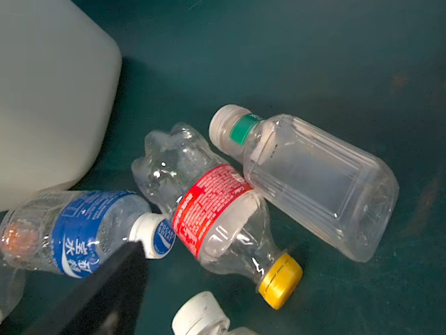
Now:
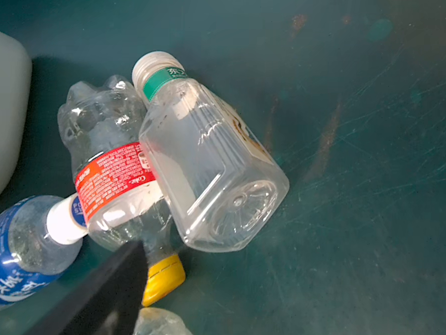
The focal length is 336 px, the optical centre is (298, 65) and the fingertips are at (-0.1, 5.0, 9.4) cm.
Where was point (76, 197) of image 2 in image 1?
[163, 221]
